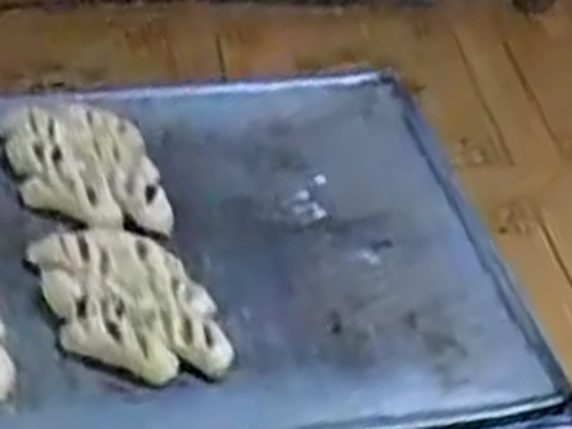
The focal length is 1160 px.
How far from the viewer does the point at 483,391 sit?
2.107ft

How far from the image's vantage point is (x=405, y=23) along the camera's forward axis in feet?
7.586

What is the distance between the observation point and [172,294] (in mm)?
654

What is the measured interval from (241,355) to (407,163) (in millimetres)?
229

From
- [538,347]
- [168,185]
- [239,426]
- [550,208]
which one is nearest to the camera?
[239,426]

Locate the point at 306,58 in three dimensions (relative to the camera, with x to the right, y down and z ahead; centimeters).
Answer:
(3.8, -30.8, 230.4)

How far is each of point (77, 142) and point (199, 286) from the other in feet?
0.472

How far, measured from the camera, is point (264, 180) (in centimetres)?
77.0

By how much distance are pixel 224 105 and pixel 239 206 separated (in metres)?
0.113

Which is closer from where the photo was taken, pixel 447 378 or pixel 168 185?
pixel 447 378

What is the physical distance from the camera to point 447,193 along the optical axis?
2.576ft

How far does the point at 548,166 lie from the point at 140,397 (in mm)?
1555

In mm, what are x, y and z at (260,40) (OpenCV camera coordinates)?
(-52, -345, 2319)

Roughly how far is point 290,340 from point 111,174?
16.6 centimetres

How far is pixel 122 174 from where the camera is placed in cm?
73.0

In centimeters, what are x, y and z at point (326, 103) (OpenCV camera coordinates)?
(2.9, -7.9, 83.7)

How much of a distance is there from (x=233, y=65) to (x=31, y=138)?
5.350ft

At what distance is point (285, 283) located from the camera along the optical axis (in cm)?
69.3

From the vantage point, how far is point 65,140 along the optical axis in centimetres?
73.9

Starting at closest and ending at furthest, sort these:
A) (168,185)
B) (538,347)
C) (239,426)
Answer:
(239,426)
(538,347)
(168,185)

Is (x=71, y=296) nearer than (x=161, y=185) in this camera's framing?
Yes

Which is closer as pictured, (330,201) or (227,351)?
(227,351)

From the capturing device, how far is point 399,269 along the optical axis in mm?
716
